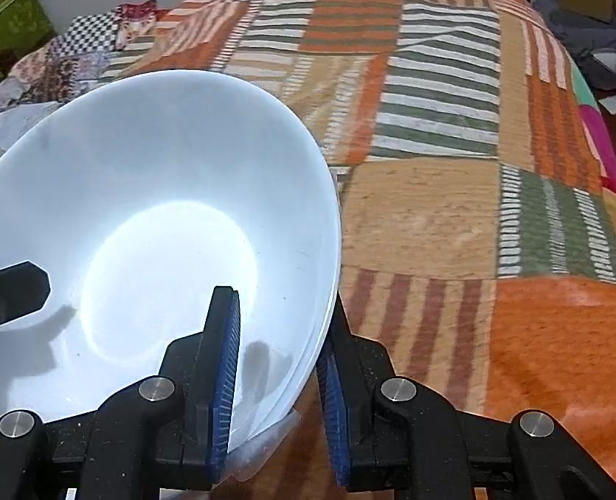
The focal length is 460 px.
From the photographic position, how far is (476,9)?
487 mm

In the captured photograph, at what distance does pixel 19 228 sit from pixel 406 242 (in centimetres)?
24.5

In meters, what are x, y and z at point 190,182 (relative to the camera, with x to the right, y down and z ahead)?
(-0.042, -0.024, 0.159)

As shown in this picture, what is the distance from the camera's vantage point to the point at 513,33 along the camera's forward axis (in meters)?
0.463

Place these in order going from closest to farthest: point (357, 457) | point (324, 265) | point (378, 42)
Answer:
point (357, 457)
point (324, 265)
point (378, 42)

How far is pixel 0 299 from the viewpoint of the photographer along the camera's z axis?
0.124m

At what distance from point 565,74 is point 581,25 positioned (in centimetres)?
99.0

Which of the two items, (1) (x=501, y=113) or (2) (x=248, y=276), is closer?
(2) (x=248, y=276)

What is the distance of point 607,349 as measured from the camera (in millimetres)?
212

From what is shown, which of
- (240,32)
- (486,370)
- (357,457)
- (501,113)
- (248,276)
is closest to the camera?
(357,457)

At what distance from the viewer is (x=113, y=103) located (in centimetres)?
14.8

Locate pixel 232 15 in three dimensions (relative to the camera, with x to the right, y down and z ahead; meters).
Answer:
(-0.101, -0.320, 0.559)

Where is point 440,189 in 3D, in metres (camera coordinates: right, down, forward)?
(0.103, -0.044, 0.340)

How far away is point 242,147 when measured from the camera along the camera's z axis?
0.463 feet

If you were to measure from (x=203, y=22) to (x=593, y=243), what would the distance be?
55.8cm

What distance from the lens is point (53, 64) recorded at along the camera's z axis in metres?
0.955

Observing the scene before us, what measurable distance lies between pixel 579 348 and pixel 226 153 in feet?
0.698

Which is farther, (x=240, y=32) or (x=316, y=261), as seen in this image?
(x=240, y=32)

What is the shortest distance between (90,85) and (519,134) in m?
0.942

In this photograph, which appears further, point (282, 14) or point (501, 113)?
point (282, 14)

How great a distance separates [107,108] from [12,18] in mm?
1736

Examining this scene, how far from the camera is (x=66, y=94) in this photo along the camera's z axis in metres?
0.938

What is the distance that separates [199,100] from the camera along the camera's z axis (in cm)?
14.3
